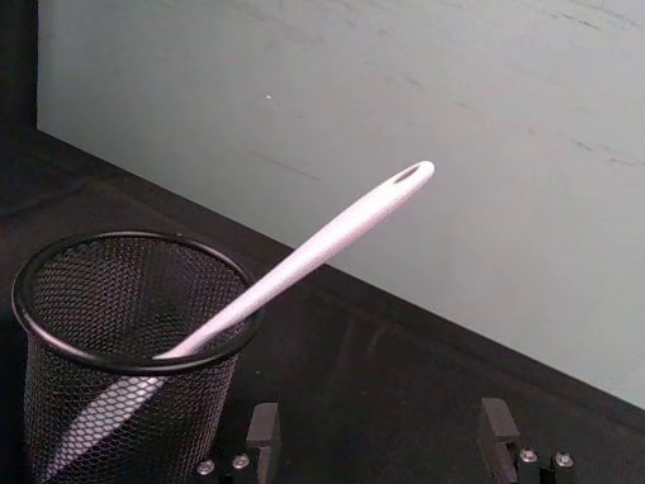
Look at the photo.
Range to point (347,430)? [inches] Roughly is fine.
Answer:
12 inches.
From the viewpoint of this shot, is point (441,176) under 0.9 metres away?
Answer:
Yep.
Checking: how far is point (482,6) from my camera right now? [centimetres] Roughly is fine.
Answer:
60 centimetres.
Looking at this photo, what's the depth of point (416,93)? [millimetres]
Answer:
665 millimetres.
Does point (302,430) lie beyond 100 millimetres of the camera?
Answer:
Yep.
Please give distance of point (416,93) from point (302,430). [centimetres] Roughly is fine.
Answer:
50 centimetres.
